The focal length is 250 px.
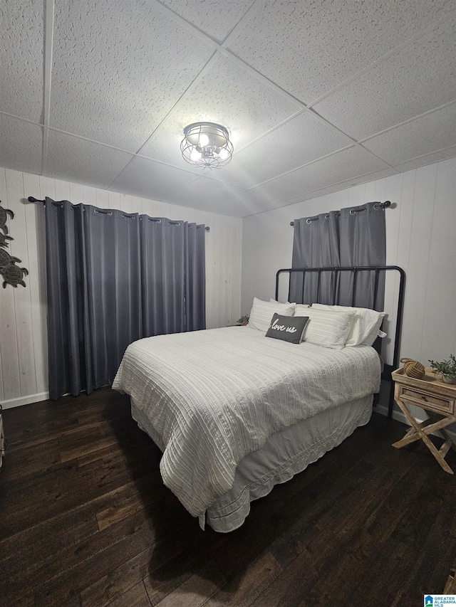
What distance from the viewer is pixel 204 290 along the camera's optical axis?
387 cm

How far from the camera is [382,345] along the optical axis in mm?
2586

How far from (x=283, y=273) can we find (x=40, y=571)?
339 centimetres

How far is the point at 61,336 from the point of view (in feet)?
9.19

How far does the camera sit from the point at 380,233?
2572mm

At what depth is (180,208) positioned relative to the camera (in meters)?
3.61

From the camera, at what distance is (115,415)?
2480mm

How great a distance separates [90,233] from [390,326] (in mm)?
3384

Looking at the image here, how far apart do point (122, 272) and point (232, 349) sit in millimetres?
1832

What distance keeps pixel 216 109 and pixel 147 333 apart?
2.59 meters

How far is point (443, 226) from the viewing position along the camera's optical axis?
7.16ft

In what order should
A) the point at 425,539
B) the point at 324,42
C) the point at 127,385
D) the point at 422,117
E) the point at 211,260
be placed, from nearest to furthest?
the point at 324,42, the point at 425,539, the point at 422,117, the point at 127,385, the point at 211,260

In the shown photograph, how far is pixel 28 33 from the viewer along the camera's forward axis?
109 cm

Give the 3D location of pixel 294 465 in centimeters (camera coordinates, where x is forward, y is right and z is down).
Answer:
(175, 46, 113)

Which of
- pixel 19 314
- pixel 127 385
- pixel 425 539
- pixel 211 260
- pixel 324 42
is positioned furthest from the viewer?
pixel 211 260

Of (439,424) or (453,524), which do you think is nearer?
(453,524)

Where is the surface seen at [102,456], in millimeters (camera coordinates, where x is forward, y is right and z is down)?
(1926, -964, 1174)

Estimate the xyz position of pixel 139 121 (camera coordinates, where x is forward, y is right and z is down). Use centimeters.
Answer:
(166, -59, -121)

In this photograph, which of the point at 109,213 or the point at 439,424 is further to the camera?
the point at 109,213

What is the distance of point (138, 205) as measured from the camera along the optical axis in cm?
326

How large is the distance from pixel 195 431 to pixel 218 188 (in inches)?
101

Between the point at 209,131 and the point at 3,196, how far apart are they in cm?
223

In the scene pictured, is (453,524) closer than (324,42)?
No
